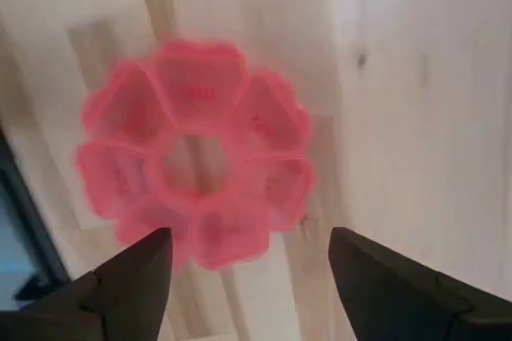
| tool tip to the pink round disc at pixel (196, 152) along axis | 9.5 cm |
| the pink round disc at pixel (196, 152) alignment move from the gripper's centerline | left by 2.3 cm; up by 0.2 cm |
